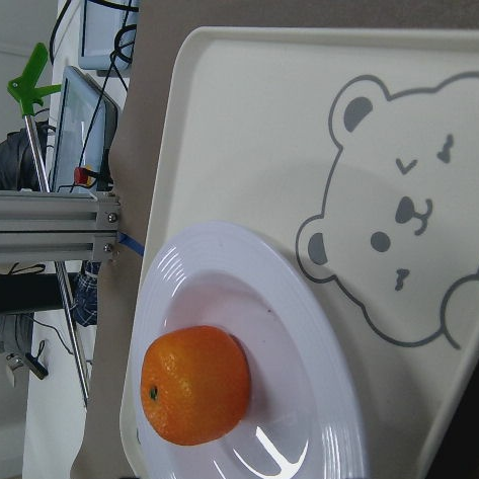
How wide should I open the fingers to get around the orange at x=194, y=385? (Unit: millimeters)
69 millimeters
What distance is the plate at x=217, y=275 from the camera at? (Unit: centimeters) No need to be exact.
30 centimeters
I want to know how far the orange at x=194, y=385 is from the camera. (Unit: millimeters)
271 millimeters
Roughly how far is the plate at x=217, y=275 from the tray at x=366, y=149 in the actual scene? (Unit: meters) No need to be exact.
0.12 meters
